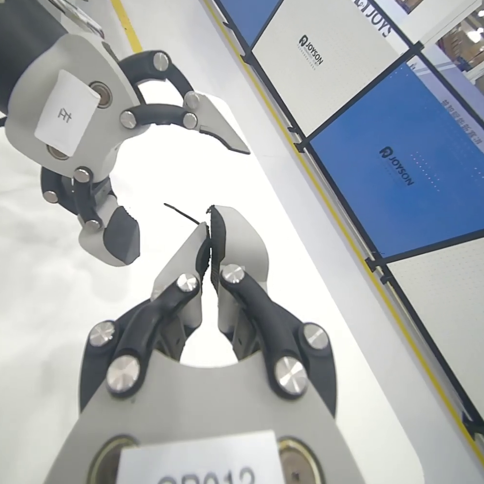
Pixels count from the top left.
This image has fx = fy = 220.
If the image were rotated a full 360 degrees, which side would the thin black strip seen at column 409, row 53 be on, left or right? Right
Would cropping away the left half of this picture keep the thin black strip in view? Yes
